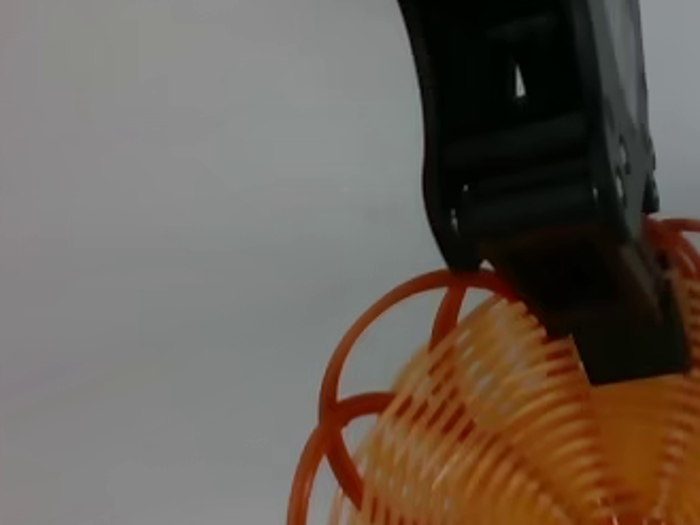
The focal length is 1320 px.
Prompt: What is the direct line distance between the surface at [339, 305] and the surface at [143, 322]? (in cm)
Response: 6.1 cm

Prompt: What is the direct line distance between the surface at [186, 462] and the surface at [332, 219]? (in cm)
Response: 8.5 cm

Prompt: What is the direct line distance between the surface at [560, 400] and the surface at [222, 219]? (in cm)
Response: 19.1 cm

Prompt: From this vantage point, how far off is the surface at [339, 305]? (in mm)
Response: 392 mm

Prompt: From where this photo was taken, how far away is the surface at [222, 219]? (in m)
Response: 0.410 m

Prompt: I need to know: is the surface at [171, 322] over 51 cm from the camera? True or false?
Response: False

